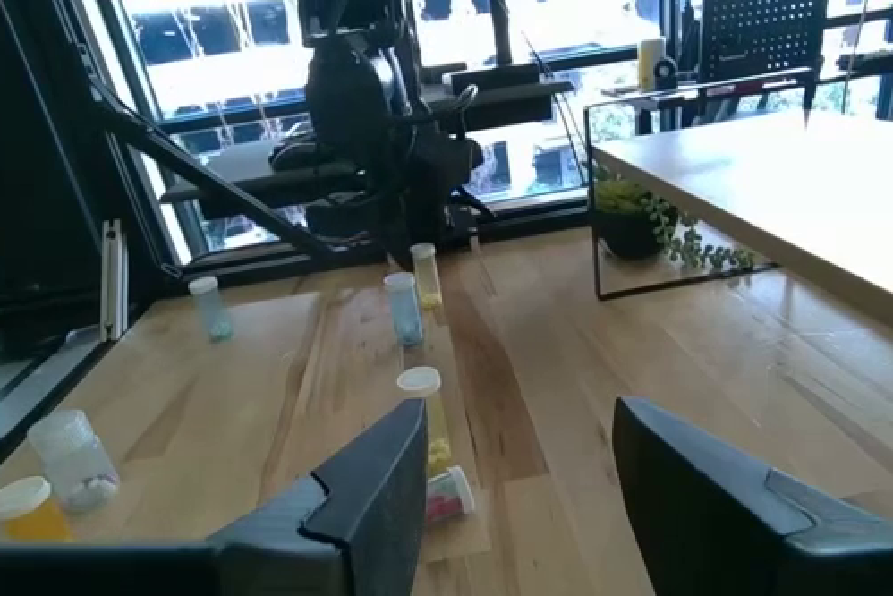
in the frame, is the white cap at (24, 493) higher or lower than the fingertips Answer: lower
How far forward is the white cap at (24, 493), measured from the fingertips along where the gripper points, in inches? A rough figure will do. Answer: 6 inches
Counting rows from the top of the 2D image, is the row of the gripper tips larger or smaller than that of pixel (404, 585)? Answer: smaller
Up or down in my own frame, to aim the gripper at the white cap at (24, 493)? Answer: down
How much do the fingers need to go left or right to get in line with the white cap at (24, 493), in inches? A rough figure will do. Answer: 10 inches to the left
